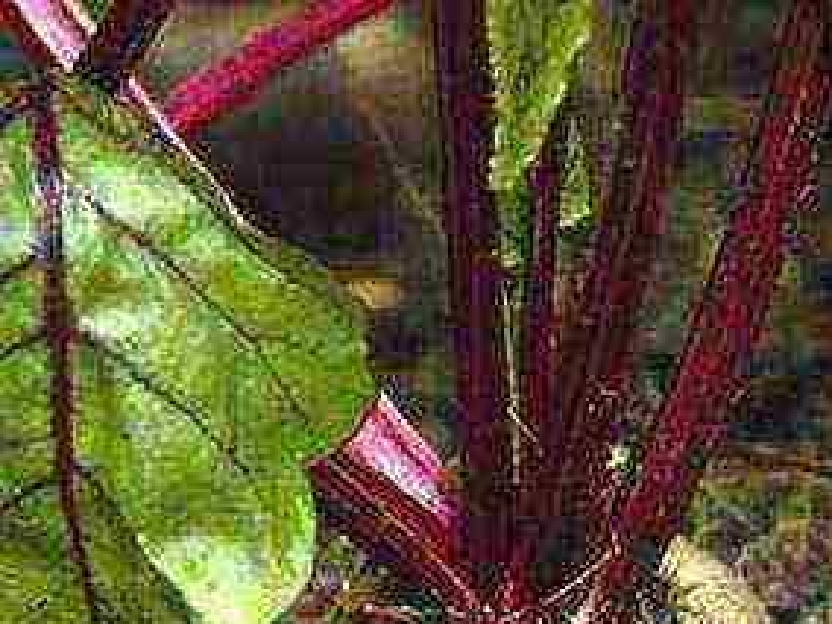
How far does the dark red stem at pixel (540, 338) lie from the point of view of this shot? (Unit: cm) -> 51.9 centimetres
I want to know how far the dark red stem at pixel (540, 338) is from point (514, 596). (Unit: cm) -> 4.5 centimetres
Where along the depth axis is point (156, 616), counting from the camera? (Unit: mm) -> 498 millimetres
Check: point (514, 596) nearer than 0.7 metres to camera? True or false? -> true
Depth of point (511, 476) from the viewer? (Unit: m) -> 0.529 metres
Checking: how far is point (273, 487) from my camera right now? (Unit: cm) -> 49.3 centimetres
